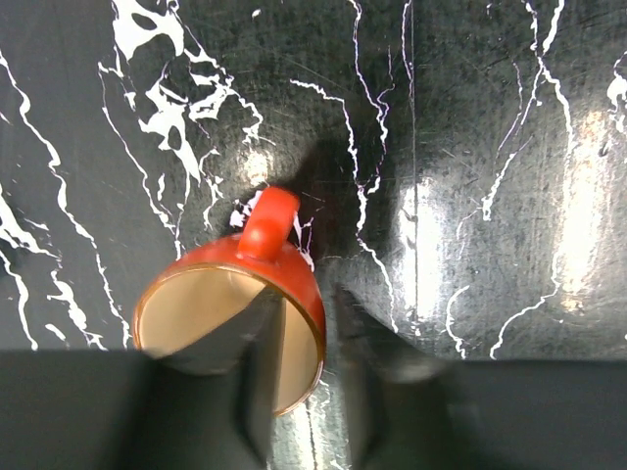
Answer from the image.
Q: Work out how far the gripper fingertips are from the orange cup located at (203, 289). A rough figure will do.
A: 4 centimeters
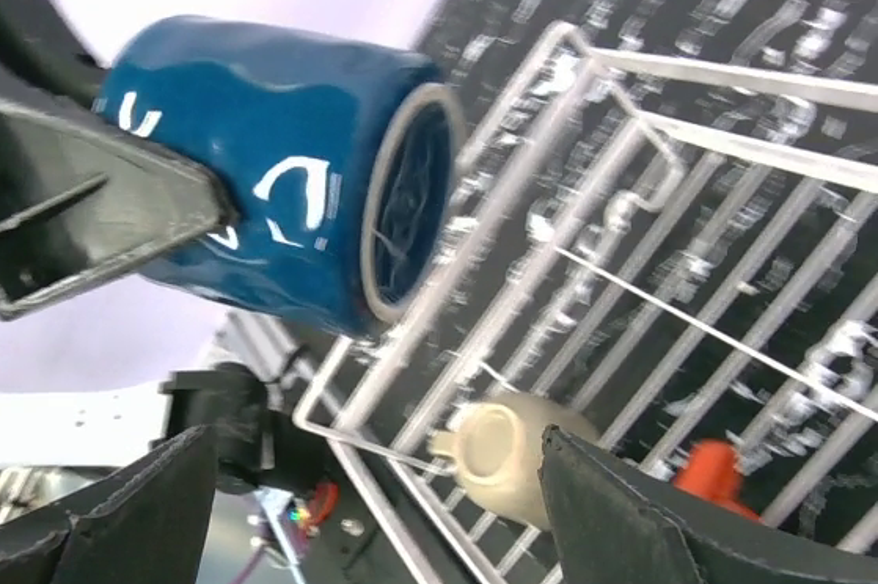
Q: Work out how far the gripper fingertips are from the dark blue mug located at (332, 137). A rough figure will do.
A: 7 centimeters
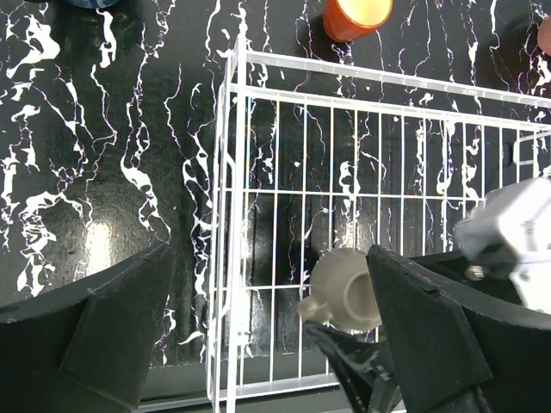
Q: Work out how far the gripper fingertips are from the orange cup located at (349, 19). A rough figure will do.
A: 27 centimeters
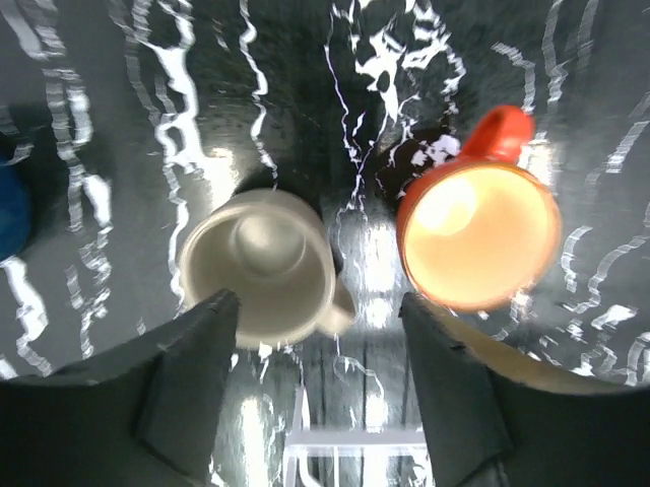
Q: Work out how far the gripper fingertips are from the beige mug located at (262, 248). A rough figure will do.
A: 8 centimeters
